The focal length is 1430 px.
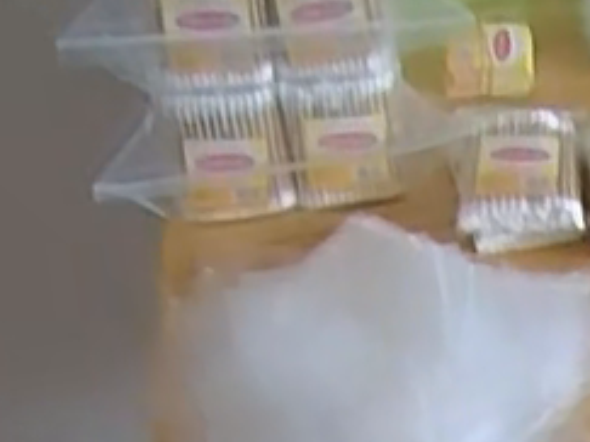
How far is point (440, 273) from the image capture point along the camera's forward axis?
64.0 cm

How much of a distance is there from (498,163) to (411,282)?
0.081 m

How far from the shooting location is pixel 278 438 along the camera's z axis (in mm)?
592

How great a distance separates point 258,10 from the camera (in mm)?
658

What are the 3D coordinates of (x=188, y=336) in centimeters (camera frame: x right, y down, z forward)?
(-4.7, 5.2, 65.3)

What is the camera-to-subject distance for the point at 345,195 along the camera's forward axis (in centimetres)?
72.4

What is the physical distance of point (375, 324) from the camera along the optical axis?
0.623 meters

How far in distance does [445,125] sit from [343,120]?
5.3cm

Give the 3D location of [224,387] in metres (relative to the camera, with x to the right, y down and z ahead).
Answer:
(-0.030, 0.072, 0.624)

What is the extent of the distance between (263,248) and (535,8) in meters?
0.295

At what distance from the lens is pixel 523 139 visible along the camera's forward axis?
2.273 feet

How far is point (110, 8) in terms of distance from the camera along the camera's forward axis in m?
0.659

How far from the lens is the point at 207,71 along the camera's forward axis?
673mm

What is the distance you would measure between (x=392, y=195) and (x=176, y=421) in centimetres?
16.1

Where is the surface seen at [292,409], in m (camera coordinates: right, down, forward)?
(-0.001, 0.079, 0.602)

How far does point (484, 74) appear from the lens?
0.758 meters
